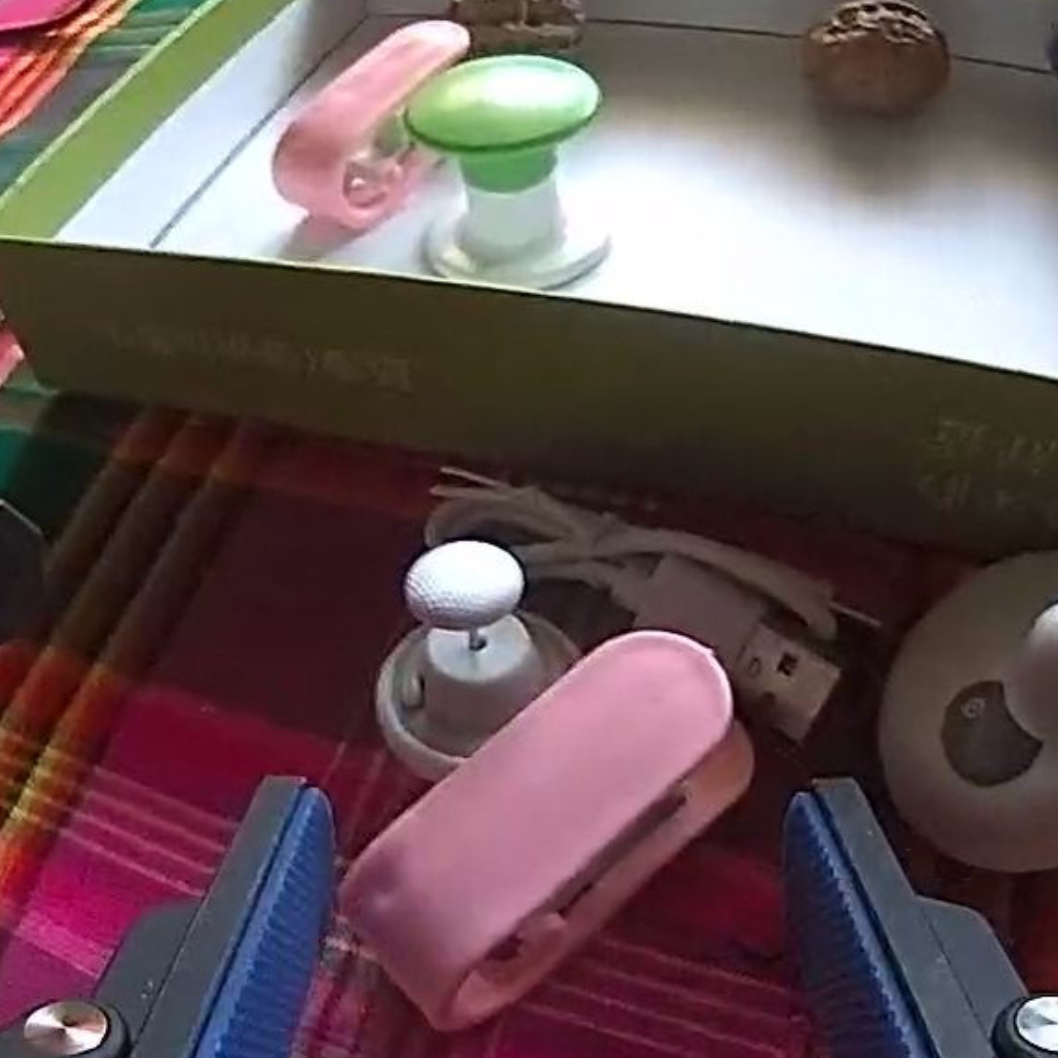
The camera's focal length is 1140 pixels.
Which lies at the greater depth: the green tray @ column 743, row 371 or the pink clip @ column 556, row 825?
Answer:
The green tray is deeper.
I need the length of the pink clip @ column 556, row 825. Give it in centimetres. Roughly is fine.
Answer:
Estimated 5 centimetres.
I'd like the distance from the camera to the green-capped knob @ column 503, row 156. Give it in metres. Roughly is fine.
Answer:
0.17 metres from the camera.
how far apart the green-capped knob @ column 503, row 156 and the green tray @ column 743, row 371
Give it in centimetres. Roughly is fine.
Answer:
It comes to 6 centimetres.
